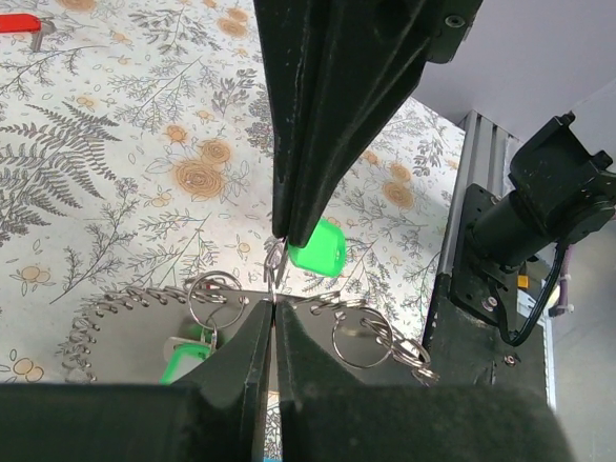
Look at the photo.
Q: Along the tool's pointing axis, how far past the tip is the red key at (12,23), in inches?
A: 12.8 inches
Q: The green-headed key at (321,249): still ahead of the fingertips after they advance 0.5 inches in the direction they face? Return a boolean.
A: true
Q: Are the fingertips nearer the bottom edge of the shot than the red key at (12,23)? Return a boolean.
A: true
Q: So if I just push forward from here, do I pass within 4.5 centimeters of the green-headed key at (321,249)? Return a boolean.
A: true
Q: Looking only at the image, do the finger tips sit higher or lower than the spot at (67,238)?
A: lower
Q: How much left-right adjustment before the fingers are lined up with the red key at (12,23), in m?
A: 0.245 meters left
